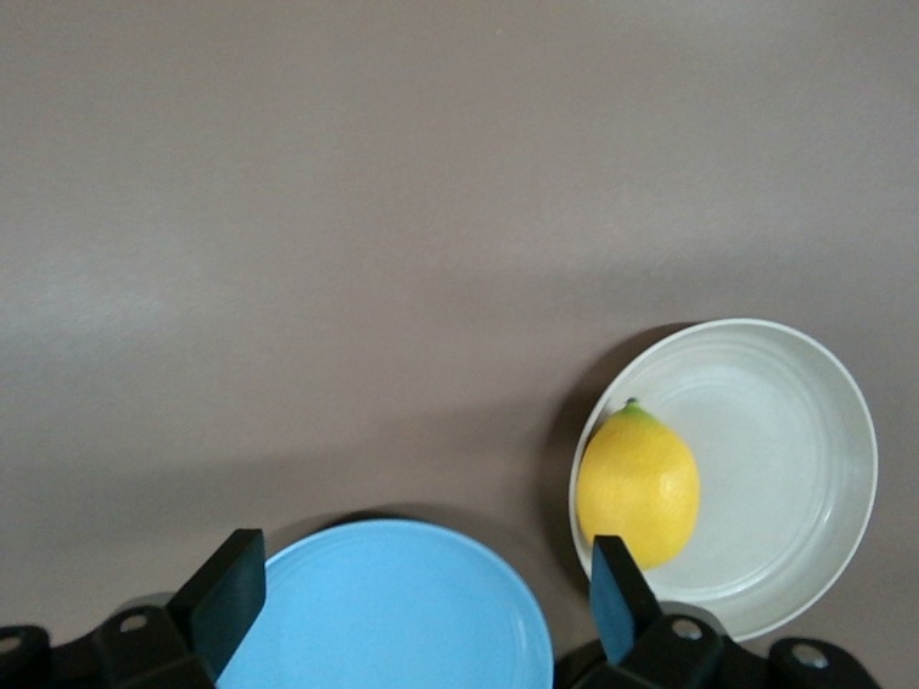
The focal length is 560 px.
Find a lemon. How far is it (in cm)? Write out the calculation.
Pixel: (639, 484)
Endpoints: (582, 459), (697, 512)
Span in the image = √((697 − 582)² + (512 − 459)²) = 127 px
True span ≈ 6.4 cm
Distance = focal length × true span / span in the image = 560 × 6.4 / 127 = 28.2 cm
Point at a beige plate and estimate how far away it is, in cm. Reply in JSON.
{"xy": [804, 429], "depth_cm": 34.8}
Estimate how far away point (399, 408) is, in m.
0.317
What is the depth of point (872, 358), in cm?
36.0
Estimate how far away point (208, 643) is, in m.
0.117
